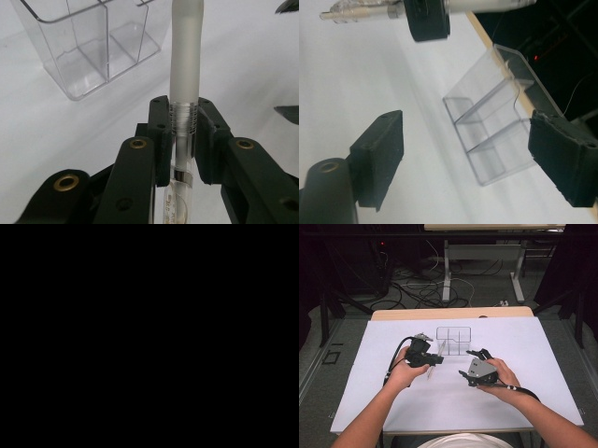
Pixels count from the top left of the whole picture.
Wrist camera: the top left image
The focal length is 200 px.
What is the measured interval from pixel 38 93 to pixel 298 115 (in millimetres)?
226

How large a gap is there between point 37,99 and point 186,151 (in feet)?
0.574

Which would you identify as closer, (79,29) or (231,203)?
(231,203)

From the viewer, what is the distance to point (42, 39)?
0.141 meters

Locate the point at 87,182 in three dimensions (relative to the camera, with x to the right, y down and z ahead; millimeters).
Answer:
(-18, 21, 62)

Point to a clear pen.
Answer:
(184, 60)

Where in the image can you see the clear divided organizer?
[89, 42]

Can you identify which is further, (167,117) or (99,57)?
(99,57)

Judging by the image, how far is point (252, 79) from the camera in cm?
26.7

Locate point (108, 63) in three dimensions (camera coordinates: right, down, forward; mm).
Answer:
(-40, -47, 199)

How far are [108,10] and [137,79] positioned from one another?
0.101 metres

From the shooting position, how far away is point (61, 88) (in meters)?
0.216

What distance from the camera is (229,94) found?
0.820 ft

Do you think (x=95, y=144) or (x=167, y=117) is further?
(x=95, y=144)

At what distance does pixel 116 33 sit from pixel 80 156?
4.51 inches

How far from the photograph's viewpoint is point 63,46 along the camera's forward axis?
5.69 inches

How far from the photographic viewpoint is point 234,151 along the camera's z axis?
69 mm

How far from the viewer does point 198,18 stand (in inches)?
3.35

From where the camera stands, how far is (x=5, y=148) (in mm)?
185
